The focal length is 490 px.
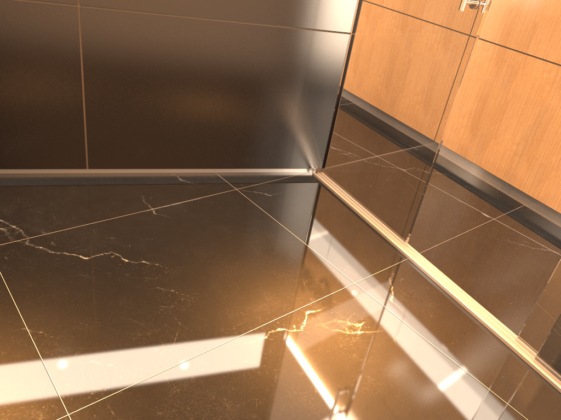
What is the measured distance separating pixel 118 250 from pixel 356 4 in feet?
6.11

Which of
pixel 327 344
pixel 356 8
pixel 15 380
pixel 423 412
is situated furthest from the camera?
pixel 356 8

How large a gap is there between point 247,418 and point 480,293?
139cm

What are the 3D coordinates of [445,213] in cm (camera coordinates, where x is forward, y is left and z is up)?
(310, -105, -2)

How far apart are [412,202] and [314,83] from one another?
0.95 meters

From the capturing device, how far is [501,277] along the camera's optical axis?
2564 millimetres

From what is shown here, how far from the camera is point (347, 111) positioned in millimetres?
2940

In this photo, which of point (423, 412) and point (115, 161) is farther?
point (115, 161)

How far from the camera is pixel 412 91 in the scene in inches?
96.7

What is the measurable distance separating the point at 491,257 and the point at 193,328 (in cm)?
174

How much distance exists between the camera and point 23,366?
1650mm

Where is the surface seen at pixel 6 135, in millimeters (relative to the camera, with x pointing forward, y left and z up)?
(2545, 1434, 389)

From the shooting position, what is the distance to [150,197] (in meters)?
2.72

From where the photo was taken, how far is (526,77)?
10.5 ft

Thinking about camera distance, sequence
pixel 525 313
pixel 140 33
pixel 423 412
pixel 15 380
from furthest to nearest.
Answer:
pixel 140 33 > pixel 525 313 > pixel 423 412 > pixel 15 380

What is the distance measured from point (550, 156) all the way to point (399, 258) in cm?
137

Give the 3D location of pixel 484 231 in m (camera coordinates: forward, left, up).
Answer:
(2.97, -1.24, -0.13)

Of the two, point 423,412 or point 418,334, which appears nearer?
point 423,412

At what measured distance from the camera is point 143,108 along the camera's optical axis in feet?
8.82

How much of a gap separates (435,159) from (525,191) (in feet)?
4.22

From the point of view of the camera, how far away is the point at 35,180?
8.81ft

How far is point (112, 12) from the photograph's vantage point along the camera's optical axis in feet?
7.84
